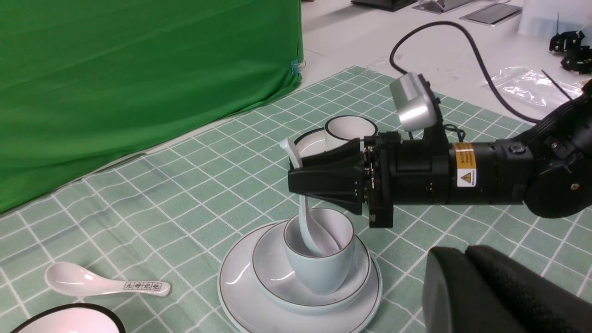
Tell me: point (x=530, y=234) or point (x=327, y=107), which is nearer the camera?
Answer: point (x=530, y=234)
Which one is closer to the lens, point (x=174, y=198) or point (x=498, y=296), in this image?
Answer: point (x=498, y=296)
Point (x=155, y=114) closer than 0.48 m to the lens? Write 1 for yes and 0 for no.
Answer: 0
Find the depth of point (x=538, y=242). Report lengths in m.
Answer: 0.544
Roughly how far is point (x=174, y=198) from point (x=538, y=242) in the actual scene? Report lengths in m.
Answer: 0.498
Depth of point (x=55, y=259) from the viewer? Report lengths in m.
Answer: 0.506
